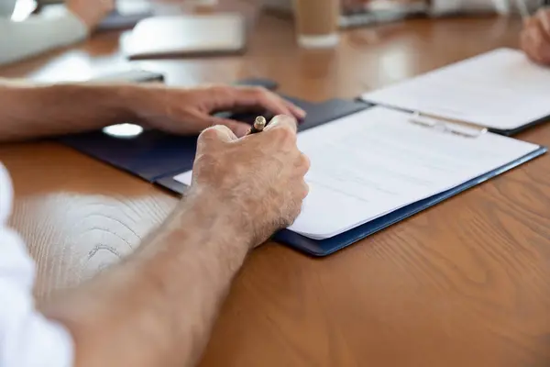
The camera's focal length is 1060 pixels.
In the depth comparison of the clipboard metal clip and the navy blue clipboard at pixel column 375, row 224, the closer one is the navy blue clipboard.
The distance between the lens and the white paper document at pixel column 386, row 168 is 1057 millimeters.
